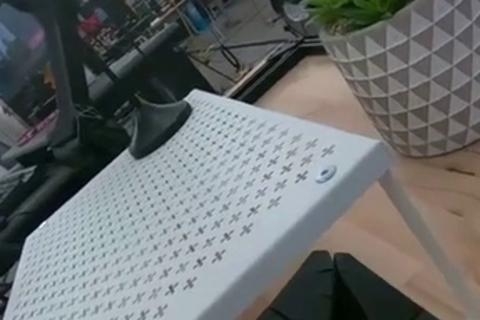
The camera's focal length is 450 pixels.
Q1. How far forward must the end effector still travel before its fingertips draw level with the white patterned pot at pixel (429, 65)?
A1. Close to 0.240 m.

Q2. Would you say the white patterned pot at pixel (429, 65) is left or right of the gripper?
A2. Looks like right.

